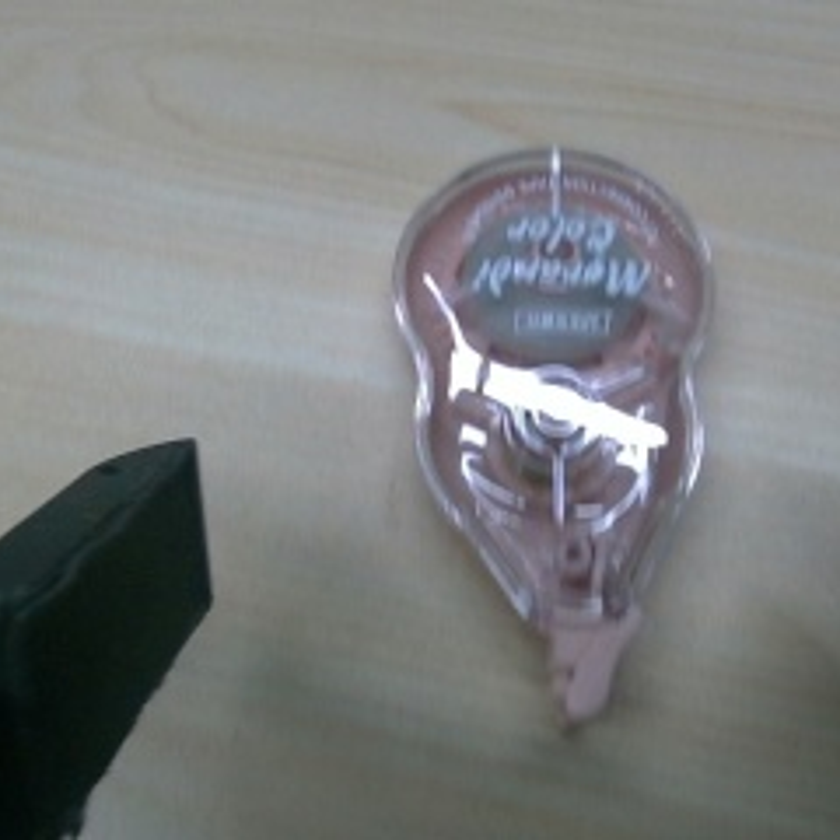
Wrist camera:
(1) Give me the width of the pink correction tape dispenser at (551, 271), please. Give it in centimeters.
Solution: 4
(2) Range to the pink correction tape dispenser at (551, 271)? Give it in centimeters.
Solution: 12
